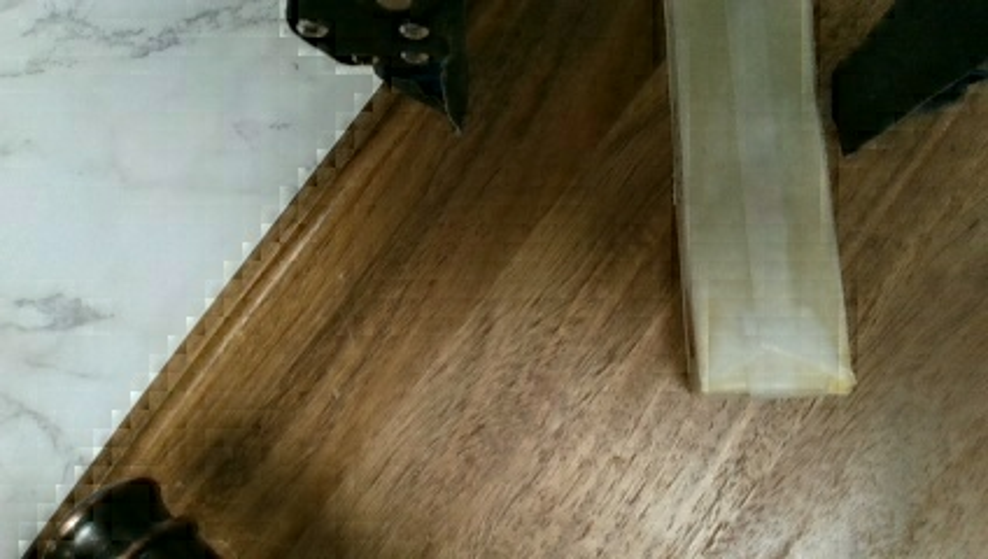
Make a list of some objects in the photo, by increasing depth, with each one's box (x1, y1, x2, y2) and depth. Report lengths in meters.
- shiny dark brown knob: [40, 477, 219, 559]; 0.140 m
- translucent beige rectangular block: [666, 0, 855, 396]; 0.162 m

